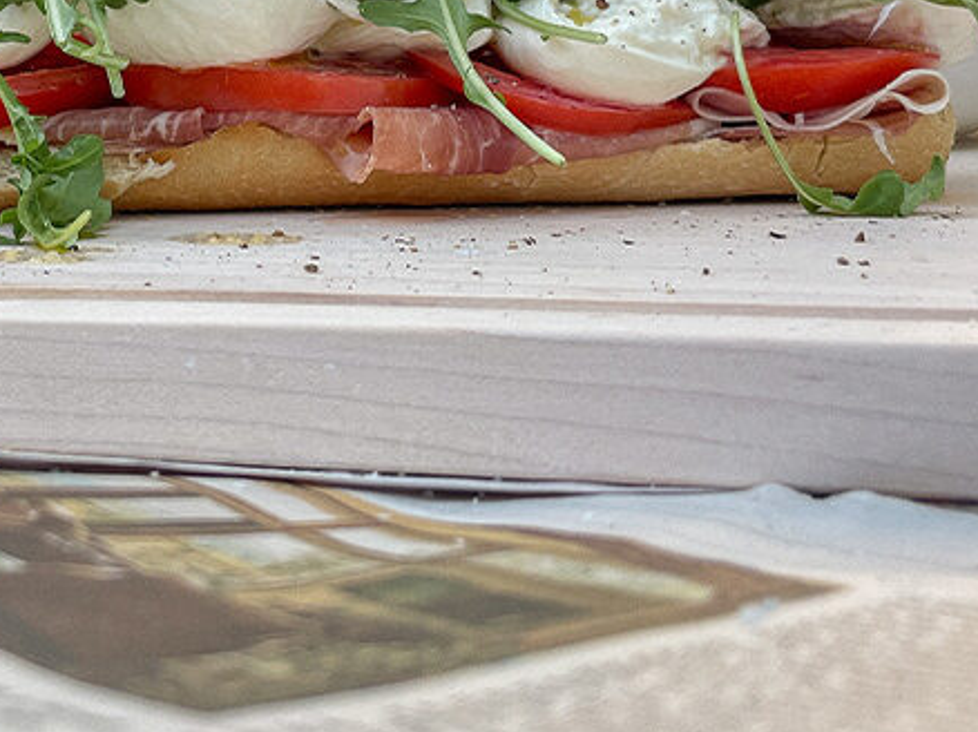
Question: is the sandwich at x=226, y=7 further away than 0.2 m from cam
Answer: yes

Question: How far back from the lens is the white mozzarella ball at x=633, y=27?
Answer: 0.555 m

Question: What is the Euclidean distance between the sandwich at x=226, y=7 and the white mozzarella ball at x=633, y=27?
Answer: 0.084 m

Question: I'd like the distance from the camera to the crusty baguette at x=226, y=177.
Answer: 0.576 m

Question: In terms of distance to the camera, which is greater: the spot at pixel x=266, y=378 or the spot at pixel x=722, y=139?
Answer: the spot at pixel x=722, y=139

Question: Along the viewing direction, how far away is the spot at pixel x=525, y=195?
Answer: 0.576 m

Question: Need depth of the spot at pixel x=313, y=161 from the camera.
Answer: 0.572 m

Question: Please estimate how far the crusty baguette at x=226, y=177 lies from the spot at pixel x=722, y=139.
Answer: 0.105 m

